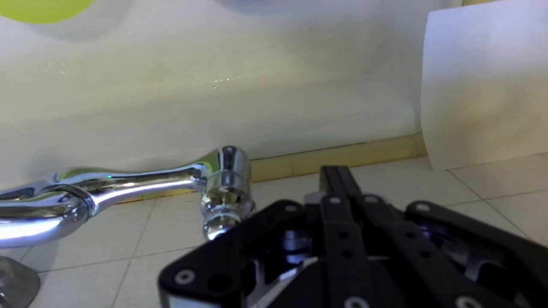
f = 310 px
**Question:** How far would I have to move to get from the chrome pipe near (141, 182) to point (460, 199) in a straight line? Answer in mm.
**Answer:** 292

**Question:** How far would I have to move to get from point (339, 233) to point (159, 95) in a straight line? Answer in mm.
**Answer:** 446

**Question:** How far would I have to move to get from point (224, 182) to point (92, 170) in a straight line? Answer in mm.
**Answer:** 95

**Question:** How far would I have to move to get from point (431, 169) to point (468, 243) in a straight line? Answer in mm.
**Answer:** 286

